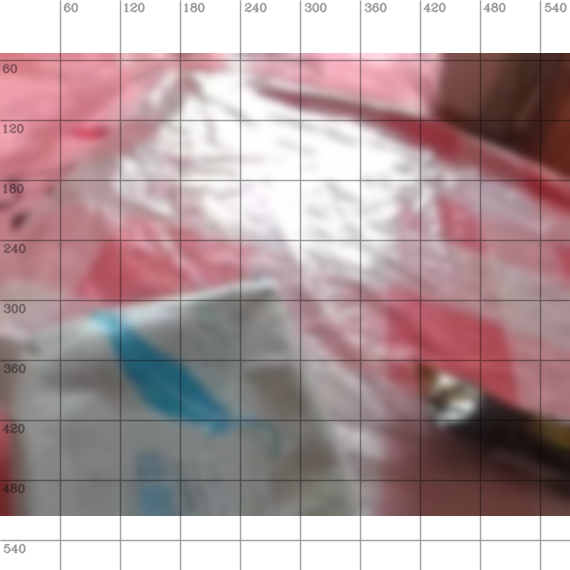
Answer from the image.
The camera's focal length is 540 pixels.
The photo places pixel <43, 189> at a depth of 40 centimetres.
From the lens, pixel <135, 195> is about 24 centimetres away.
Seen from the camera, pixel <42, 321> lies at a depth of 17 centimetres.
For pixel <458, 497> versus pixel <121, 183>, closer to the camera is pixel <458, 497>.
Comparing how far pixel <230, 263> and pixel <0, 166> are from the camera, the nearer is pixel <230, 263>.
